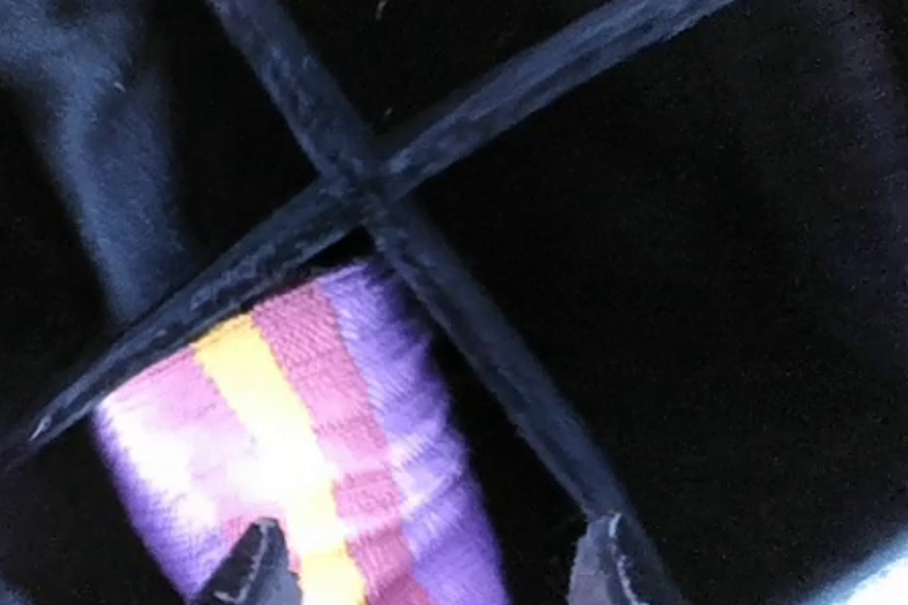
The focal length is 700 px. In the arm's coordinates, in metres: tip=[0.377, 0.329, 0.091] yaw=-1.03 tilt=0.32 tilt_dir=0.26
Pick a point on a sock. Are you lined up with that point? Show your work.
Sock: pixel (301, 417)
Where the gripper would land: (419, 439)
Offset right in the picture ~ -0.018 m
Offset up in the picture ~ 0.006 m
Picture right, in the arm's axes = (cos(yaw), sin(yaw)) = (cos(-1.03), sin(-1.03)) = (0.515, -0.857)
Picture up, in the arm's axes = (-sin(yaw), cos(yaw)) = (0.857, 0.515)
Move = offset right * picture right + offset up * picture up = -0.018 * (0.515, -0.857) + 0.006 * (0.857, 0.515) = (-0.004, 0.019) m
New position = tip + move = (0.377, 0.329) + (-0.004, 0.019) = (0.373, 0.348) m
Distance to move = sqrt((-0.004)**2 + 0.019**2) = 0.019 m
Lined up (within 0.02 m)? 0.019 < 0.02, so yes
